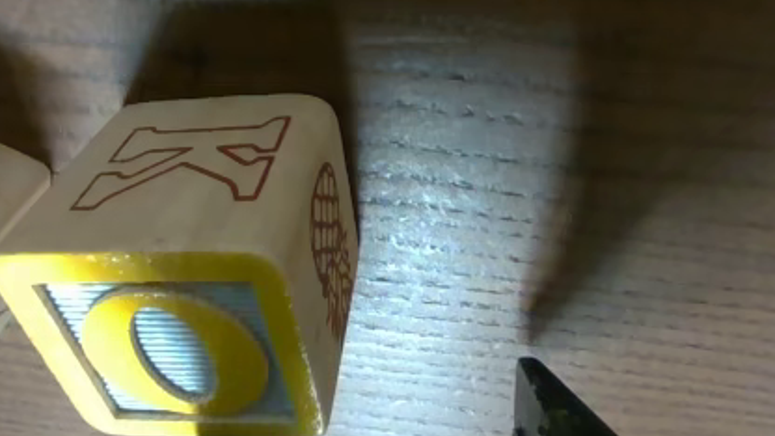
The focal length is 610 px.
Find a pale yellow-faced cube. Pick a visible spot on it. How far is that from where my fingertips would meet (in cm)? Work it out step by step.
Where the fingertips would meet: pixel (380, 418), depth: about 9.5 cm
Pale yellow-faced cube: pixel (174, 263), depth: about 5.5 cm
Forward = object depth - fingertip depth = 5.5 - 9.5 = -4.0 cm
Right of the fingertips: about -1.9 cm
Down from the fingertips: about -2.9 cm
Total distance = sqrt(forward^2 + right^2 + down^2) = sqrt((-4.0)^2 + (-1.9)^2 + (-2.9)^2) = 5.3 cm
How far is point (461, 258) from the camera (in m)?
0.091
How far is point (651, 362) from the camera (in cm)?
10.1
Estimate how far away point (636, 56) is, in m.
0.070
